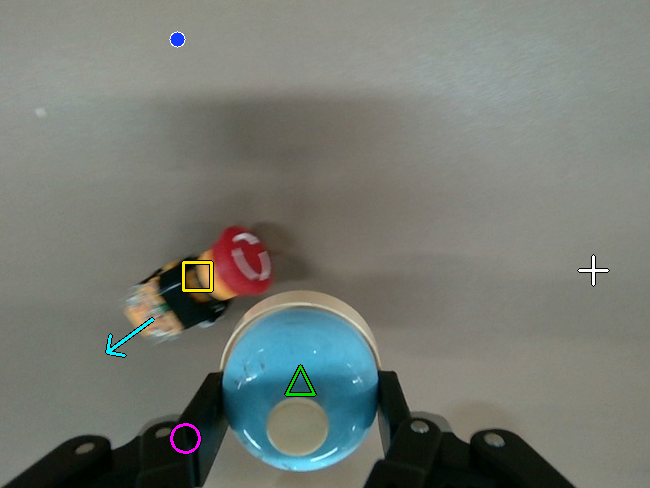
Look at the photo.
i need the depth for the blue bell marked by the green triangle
127 mm
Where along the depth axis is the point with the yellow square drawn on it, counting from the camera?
203 mm
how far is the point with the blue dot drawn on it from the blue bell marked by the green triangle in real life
171 mm
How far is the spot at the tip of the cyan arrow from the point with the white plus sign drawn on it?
298 mm
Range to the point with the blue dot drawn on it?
191 mm
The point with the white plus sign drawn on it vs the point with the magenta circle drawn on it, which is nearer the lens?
the point with the magenta circle drawn on it
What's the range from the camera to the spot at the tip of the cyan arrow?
261 mm
